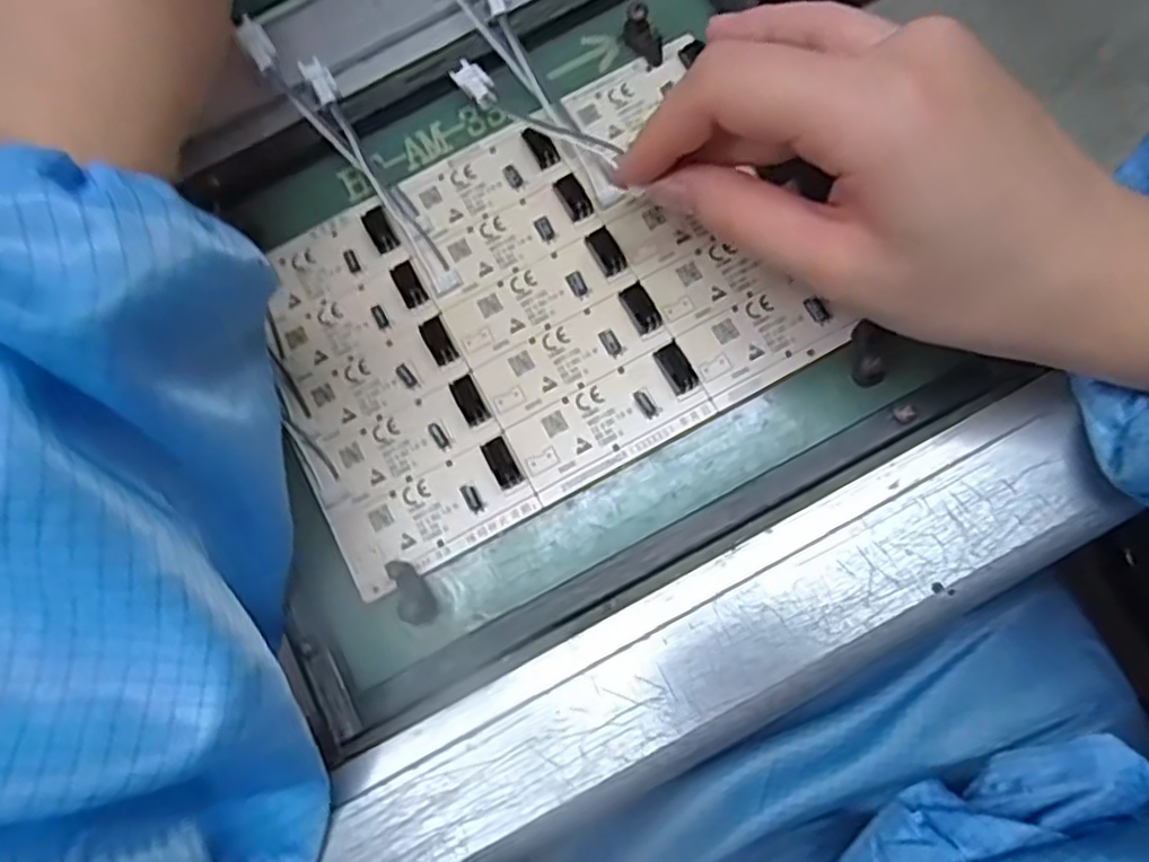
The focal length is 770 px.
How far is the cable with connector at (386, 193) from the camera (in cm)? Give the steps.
Edge pixels: (309, 61), (451, 290)
Real span: about 9.5 cm
Span in the image = sqrt((451 - 309)^2 + (290 - 61)^2) = 269 px
Distance = focal length * real span / span in the image = 770 * 9.5 / 269 = 27.2 cm
